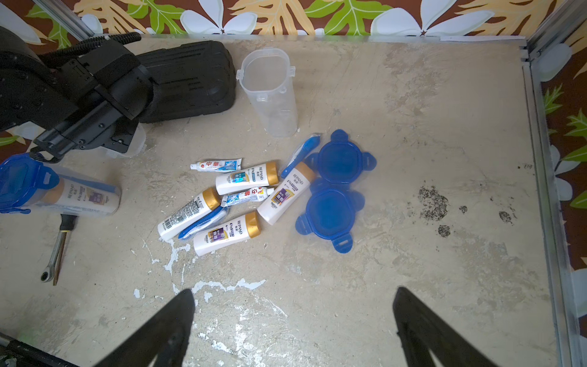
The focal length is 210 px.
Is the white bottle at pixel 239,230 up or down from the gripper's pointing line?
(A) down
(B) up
(A)
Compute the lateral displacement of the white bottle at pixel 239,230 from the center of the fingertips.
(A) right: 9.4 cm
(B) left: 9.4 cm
(B)
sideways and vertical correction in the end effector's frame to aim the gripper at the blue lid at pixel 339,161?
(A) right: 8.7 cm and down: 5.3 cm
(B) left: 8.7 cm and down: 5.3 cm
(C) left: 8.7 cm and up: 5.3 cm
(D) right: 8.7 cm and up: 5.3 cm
(A)
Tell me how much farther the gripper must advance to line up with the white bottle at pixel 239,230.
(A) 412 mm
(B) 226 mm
(B)
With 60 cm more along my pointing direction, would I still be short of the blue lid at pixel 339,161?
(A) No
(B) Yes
(A)
